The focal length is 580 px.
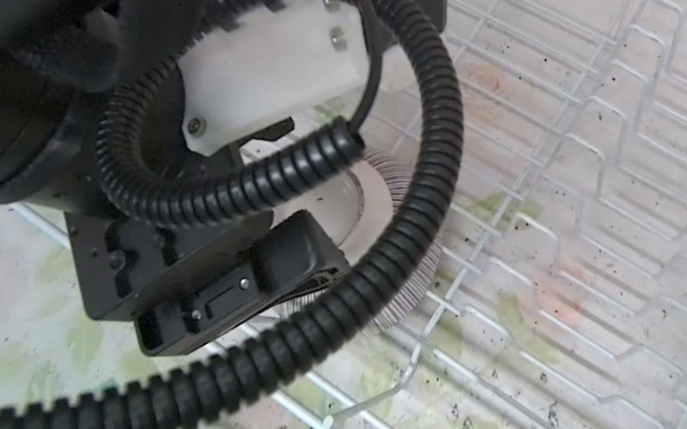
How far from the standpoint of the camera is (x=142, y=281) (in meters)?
0.205

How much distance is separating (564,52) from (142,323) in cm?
31.7

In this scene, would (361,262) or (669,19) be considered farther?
(669,19)

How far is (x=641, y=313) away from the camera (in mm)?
323

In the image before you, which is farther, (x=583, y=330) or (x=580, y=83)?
(x=580, y=83)

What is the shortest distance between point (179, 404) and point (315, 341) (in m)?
0.025

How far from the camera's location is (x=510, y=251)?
360mm

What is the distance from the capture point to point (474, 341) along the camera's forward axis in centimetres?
34.9

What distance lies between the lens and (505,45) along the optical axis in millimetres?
410

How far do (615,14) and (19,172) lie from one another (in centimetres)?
37.7

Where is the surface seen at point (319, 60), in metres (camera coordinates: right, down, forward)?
(-0.005, -0.045, 0.189)

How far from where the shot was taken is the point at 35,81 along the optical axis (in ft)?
0.561

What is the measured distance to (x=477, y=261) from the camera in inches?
14.32

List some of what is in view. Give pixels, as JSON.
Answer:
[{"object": "large white wire dish rack", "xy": [596, 158]}]

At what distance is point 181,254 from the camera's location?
198 mm

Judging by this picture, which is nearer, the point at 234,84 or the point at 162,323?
the point at 234,84

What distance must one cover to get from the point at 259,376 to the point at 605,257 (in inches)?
11.31

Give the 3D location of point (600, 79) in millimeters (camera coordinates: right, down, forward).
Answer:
(182, -90, 378)
